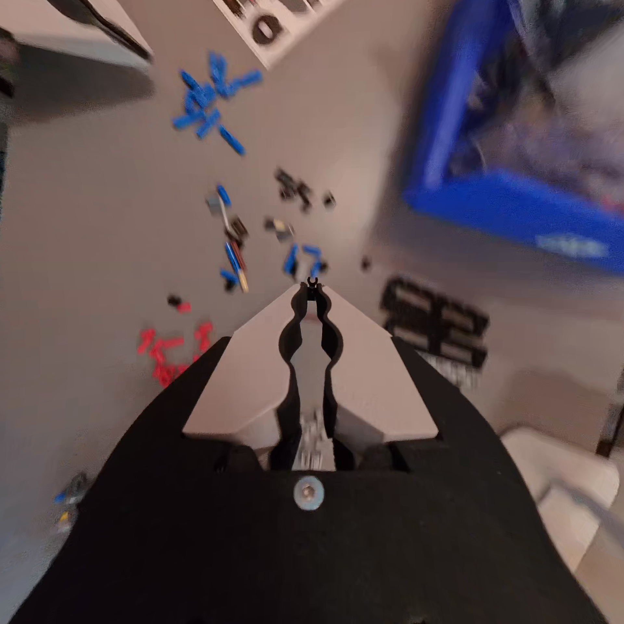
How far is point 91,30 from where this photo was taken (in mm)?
149

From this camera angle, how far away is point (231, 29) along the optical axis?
19.6 centimetres

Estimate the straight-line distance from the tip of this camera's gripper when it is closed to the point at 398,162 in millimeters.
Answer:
153

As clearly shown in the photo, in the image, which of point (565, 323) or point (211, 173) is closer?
point (211, 173)

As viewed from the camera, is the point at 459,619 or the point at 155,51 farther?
the point at 155,51

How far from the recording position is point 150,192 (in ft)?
0.665

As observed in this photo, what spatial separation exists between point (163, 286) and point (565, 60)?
0.304m

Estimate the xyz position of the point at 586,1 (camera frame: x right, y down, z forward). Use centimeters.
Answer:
(14.2, -16.0, 13.5)

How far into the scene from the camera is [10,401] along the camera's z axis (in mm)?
207

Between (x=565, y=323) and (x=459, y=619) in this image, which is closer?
(x=459, y=619)

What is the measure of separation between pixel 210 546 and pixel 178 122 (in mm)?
249

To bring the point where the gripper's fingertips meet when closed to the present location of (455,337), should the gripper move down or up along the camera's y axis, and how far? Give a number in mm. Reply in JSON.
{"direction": "down", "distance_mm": 39}

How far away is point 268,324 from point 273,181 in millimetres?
159

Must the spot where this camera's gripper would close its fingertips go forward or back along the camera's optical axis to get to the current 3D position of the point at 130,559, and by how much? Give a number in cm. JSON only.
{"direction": "back", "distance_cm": 11.1}

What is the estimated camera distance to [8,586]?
223 mm

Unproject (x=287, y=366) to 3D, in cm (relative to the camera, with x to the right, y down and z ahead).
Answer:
(-0.8, 1.7, 8.3)

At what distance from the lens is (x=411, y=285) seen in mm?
232

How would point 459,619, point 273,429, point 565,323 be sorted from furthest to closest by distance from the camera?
point 565,323 → point 273,429 → point 459,619

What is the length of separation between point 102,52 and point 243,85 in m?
0.087

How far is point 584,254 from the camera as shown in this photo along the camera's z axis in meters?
0.234

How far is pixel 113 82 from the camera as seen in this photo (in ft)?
0.625

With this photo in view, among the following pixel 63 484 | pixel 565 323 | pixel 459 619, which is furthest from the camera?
pixel 565 323

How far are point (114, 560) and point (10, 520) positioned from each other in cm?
31.2

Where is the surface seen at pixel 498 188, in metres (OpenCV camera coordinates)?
(0.101, -0.066, 0.141)

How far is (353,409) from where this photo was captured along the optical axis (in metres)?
0.069

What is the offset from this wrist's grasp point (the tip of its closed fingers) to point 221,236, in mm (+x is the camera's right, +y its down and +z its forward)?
(-75, -47, 61)

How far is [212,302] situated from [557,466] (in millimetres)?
389
